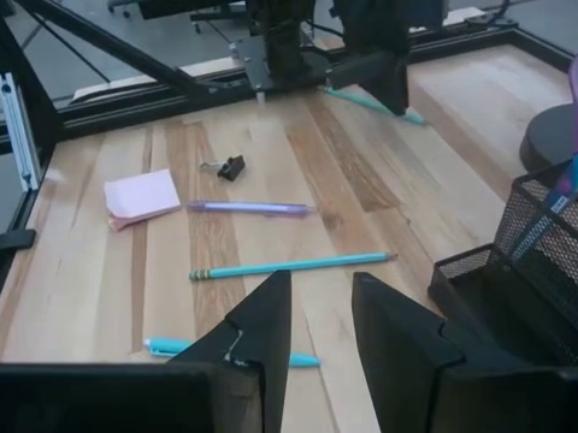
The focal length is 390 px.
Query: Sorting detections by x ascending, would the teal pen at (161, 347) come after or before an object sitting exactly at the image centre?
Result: before
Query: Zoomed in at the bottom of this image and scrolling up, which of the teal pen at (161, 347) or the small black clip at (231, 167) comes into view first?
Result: the teal pen
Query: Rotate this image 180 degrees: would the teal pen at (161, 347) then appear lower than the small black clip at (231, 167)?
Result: no
